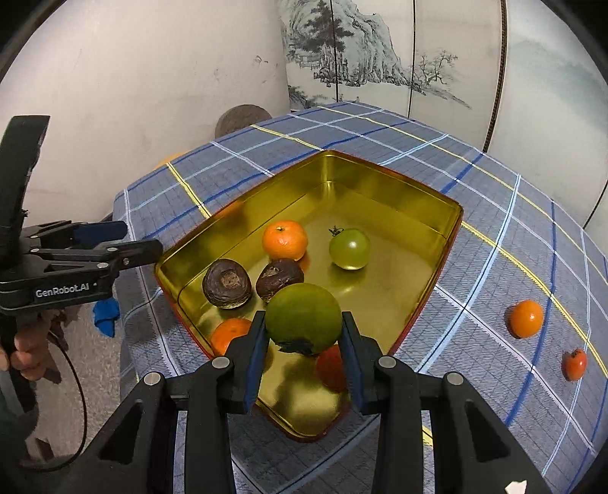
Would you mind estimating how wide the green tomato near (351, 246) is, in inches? 1.4 in.
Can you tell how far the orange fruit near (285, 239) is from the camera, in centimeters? 19.6 cm.
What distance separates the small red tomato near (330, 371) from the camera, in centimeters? 13.0 cm.
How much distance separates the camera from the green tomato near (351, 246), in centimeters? 18.6 cm.
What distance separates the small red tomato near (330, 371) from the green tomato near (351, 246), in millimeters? 99 mm.
